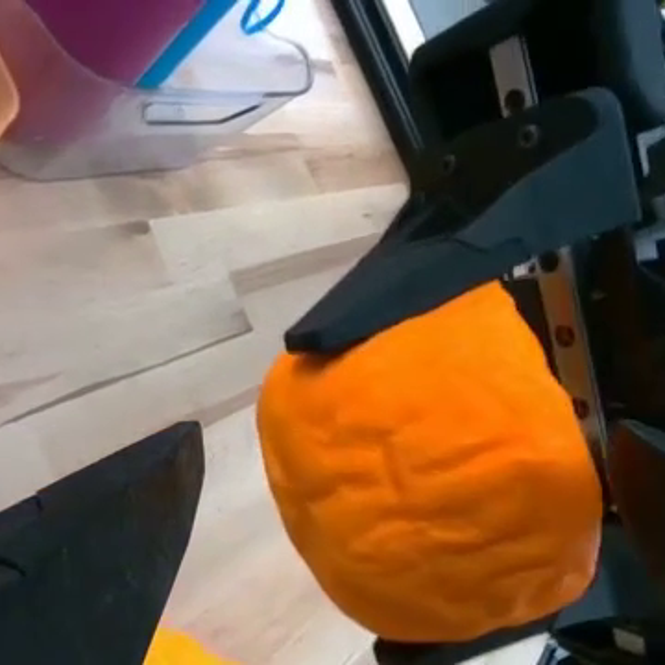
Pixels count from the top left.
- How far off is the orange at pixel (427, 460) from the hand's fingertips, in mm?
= 12
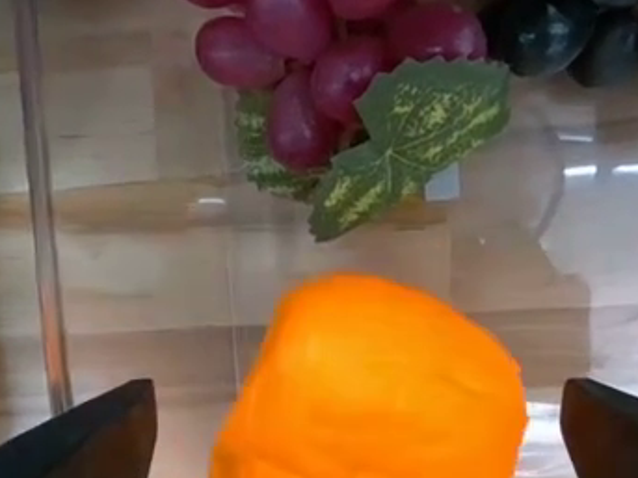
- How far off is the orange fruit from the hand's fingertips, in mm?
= 9
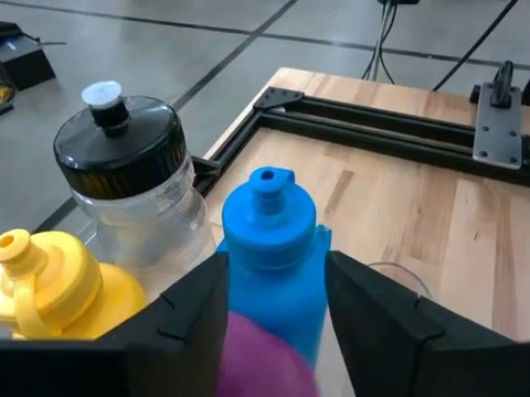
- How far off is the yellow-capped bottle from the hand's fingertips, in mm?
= 108
